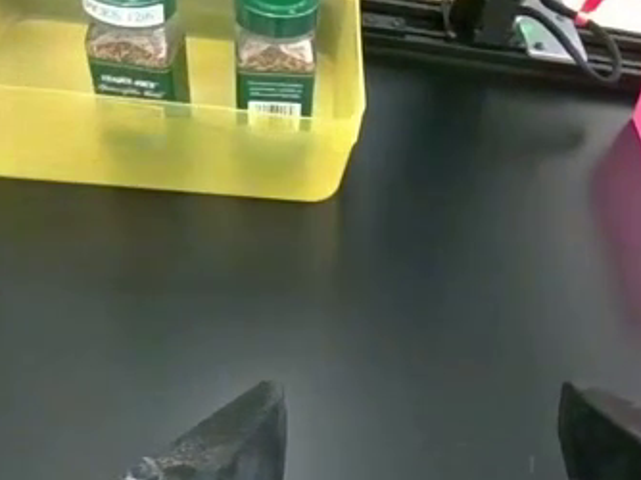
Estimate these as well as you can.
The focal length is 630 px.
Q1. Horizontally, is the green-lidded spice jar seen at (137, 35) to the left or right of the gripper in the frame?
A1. left

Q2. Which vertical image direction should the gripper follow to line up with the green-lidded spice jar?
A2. up

